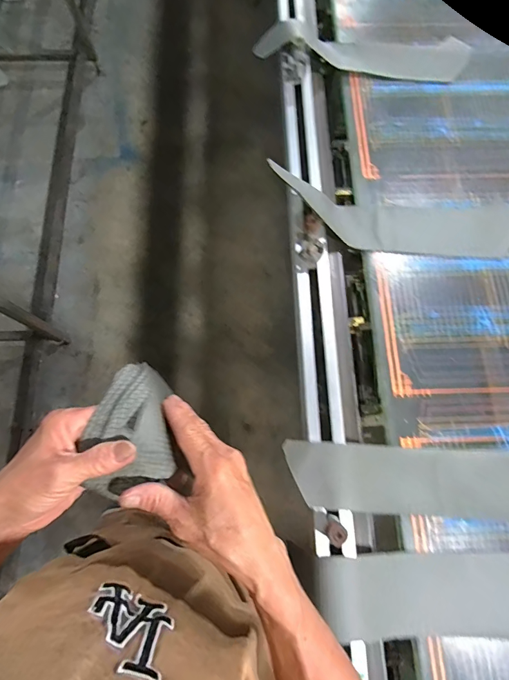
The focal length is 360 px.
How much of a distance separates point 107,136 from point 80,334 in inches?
31.35

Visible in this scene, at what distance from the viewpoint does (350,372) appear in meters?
0.543

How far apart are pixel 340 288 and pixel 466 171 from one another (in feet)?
1.065

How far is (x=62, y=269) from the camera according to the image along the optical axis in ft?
4.372

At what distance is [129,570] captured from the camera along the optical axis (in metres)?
0.304

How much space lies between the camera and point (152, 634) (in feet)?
0.807

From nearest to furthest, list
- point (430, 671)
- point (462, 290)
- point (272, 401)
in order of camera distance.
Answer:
point (430, 671), point (462, 290), point (272, 401)

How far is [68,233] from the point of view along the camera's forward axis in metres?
1.368

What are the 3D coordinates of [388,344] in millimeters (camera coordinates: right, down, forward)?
(206, 6, 558)

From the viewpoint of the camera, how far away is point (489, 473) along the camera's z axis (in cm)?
50.5

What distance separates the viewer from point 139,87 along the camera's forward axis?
4.950 ft

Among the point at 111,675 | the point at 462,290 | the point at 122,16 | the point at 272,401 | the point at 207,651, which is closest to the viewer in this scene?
the point at 111,675

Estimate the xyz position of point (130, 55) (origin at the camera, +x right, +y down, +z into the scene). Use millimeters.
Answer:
(-516, -1182, 1510)

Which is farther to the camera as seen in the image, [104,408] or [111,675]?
[104,408]

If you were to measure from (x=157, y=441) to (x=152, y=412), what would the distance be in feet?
0.083

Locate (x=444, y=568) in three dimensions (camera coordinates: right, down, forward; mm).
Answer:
(244, 293, 466)

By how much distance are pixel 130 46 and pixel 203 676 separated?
1974 mm

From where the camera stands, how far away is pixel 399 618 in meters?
0.442

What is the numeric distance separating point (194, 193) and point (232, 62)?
1.992ft

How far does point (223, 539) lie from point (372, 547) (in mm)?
288

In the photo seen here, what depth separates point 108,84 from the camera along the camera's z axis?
1.488 meters

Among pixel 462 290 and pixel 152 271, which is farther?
pixel 152 271

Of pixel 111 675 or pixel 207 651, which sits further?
pixel 207 651
